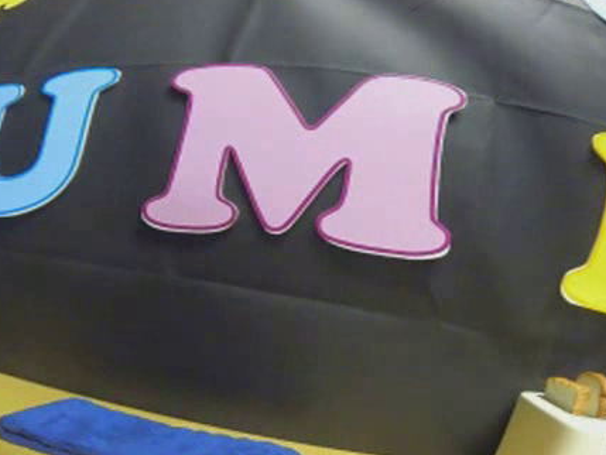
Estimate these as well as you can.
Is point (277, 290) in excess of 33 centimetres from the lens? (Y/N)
Y
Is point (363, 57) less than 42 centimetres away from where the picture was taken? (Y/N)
N
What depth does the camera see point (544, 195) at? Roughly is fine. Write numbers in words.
Fifty centimetres
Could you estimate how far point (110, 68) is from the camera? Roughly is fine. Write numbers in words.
Fifty-seven centimetres
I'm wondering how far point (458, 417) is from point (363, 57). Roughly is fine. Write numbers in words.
Fifty-seven centimetres
